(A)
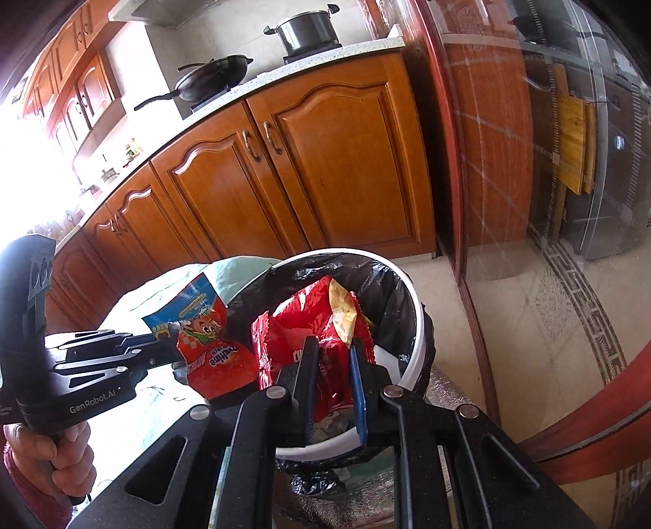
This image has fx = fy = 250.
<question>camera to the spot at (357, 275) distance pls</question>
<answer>24.7 cm.</answer>
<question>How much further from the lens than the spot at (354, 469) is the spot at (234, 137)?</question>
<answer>34.4 cm.</answer>
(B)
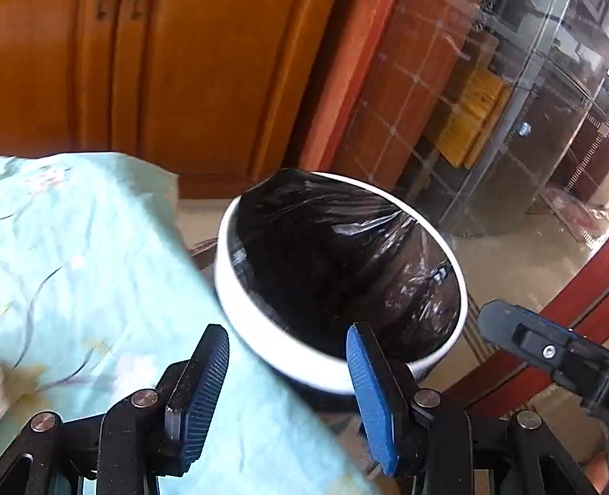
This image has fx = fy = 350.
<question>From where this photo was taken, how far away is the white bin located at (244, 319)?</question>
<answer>21.4 cm.</answer>
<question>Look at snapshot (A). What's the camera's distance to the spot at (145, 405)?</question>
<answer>21.7 cm.</answer>
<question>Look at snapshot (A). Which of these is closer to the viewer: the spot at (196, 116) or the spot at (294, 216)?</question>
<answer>The spot at (196, 116).</answer>
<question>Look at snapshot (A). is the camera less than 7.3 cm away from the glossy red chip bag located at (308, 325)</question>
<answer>Nope.</answer>
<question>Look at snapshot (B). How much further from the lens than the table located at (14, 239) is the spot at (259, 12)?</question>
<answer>41.4 cm.</answer>
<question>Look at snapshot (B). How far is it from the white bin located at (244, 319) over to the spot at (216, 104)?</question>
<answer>68.0 cm.</answer>
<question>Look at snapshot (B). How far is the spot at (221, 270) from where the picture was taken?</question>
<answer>23.4 cm.</answer>
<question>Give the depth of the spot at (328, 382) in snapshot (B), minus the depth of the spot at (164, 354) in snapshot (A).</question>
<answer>6.3 cm.</answer>
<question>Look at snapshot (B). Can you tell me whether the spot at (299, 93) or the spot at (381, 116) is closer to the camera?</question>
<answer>The spot at (381, 116).</answer>
